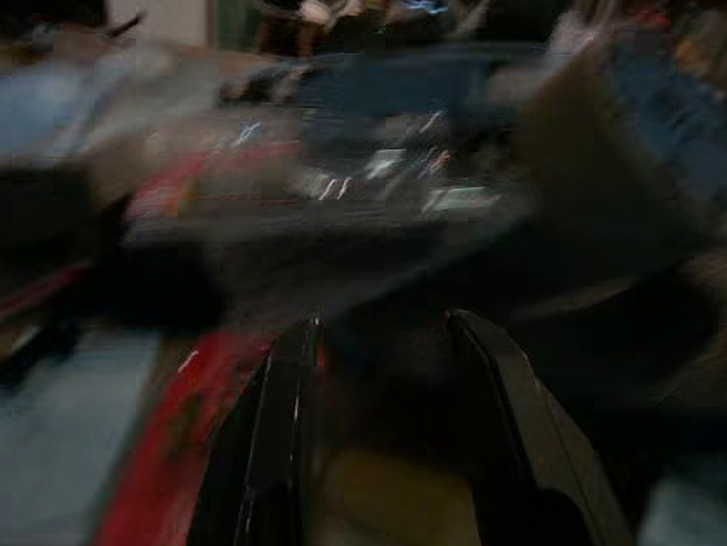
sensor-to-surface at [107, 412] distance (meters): 0.163
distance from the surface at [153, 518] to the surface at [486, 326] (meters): 0.105
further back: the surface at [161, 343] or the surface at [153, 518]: surface at [161, 343]
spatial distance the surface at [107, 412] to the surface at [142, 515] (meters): 0.037
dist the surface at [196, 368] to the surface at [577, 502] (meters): 0.140
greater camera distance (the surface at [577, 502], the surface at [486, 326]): surface at [486, 326]
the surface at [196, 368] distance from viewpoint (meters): 0.178
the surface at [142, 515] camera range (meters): 0.140
